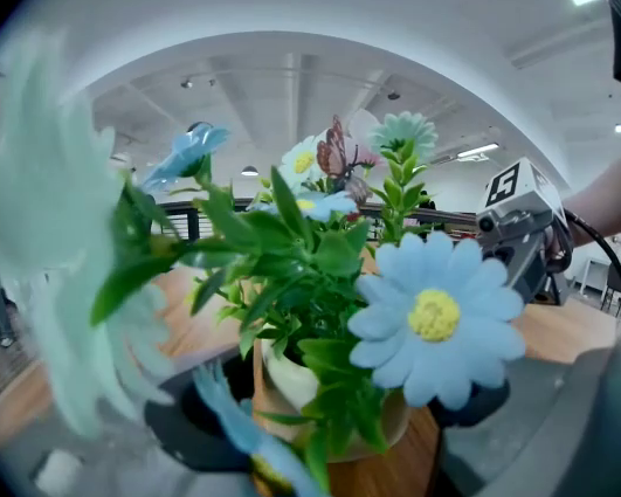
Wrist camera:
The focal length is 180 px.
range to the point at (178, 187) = 4.72 meters
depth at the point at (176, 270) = 0.43 meters
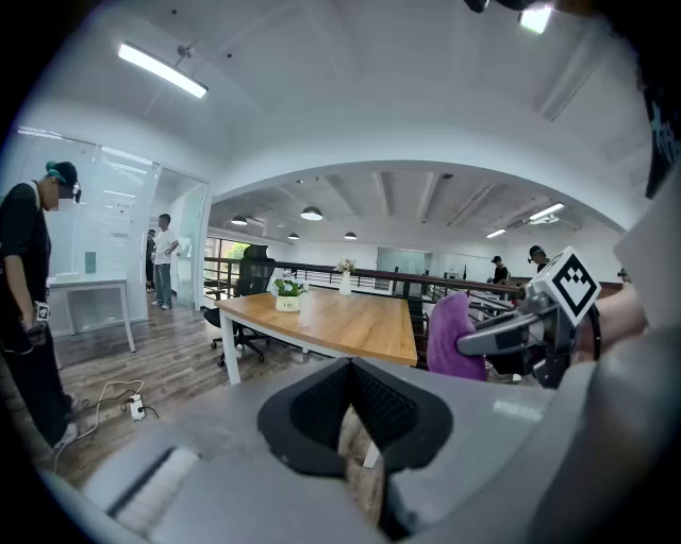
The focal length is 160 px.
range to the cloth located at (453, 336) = 0.17 meters
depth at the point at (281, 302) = 0.75 meters
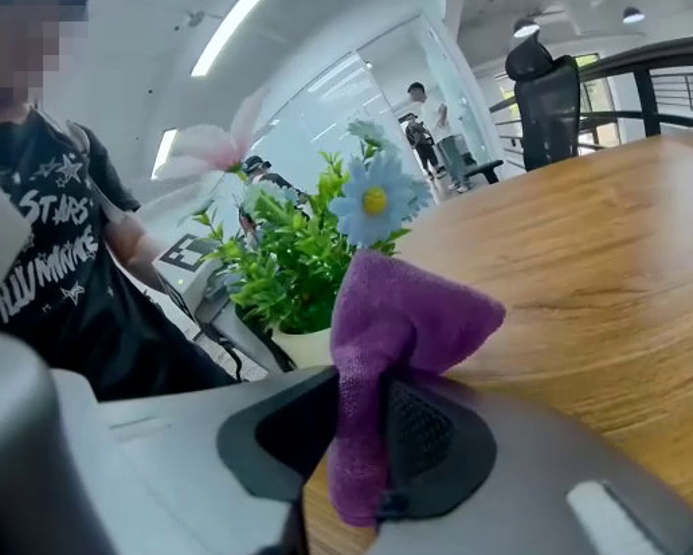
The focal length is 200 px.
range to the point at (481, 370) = 0.12 meters
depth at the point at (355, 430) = 0.09 meters
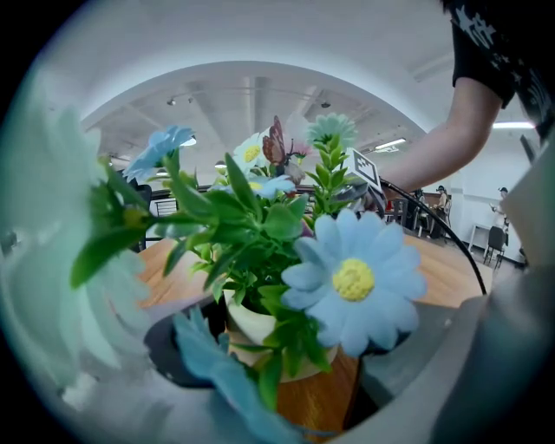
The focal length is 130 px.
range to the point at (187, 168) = 4.55 meters
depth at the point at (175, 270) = 0.22 meters
